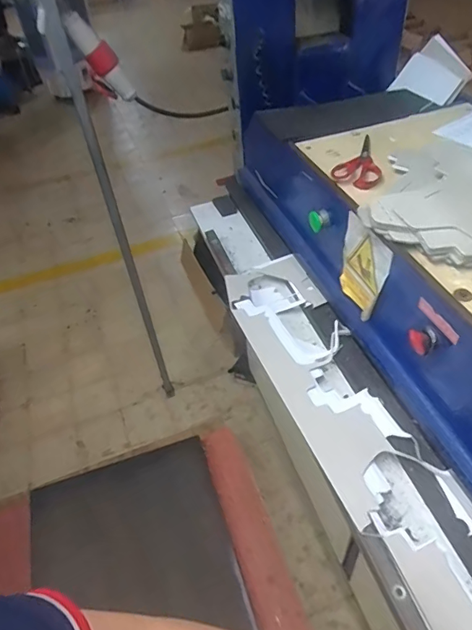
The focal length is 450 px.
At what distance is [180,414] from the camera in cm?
192.4

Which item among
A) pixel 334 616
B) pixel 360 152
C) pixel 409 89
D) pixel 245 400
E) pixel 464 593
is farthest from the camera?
pixel 245 400

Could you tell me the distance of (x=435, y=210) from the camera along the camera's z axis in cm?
67.2

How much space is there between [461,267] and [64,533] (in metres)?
1.49

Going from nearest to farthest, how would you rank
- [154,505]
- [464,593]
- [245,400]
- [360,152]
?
[464,593], [360,152], [154,505], [245,400]

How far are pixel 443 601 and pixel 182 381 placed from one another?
1.56 m

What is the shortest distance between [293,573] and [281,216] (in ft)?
3.94

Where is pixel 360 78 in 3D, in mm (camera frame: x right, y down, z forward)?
(332, -629, 1202)

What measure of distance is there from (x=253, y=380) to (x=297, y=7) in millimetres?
1356

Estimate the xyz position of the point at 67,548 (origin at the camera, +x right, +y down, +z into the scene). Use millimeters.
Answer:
(-554, 766, 1506)

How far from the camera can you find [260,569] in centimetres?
145.0

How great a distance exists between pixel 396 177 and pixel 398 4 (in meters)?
0.64

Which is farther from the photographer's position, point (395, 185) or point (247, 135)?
point (247, 135)

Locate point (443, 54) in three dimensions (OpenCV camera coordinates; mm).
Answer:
(491, -616, 1068)

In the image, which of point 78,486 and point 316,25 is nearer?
point 316,25

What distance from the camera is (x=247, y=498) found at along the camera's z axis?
1.56 metres

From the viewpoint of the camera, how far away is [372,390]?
0.78 m

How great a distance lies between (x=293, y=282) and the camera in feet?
3.21

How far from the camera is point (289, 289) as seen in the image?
0.97 meters

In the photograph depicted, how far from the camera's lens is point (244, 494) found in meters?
1.57

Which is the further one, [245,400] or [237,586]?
[245,400]

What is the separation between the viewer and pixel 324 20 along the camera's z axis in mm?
1136

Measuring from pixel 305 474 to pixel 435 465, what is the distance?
1.10m
